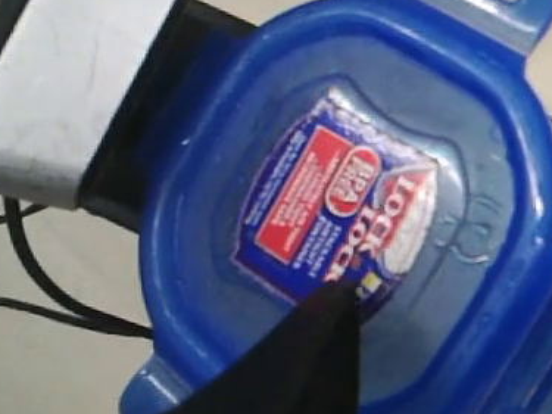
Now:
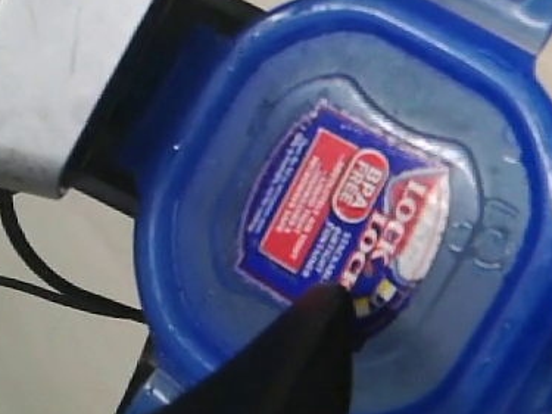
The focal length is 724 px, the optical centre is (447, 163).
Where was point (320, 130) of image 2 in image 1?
moved
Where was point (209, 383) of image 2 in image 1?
on the gripper
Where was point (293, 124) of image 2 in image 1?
moved
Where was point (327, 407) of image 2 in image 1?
on the gripper
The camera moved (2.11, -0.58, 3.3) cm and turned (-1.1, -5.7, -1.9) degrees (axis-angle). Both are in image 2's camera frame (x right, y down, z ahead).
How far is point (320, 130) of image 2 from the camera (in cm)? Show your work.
Match in image 1: it moved, so can't triangulate
Estimated depth ≈ 13.6 cm
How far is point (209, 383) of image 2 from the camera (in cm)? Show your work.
Match in image 1: it moves with the camera, so can't triangulate
Estimated depth ≈ 8.2 cm
